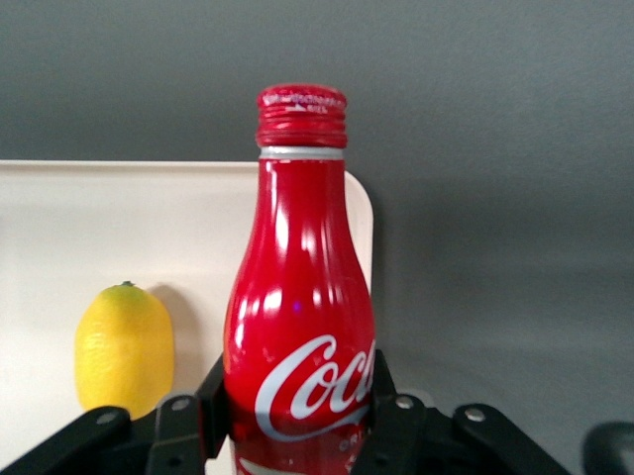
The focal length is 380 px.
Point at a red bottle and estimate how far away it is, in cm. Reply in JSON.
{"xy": [298, 355], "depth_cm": 10.5}
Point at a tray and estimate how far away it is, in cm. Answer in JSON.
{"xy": [86, 227], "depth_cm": 24.9}
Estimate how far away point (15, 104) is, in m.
0.258
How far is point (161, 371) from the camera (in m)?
0.204
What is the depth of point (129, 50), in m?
0.254
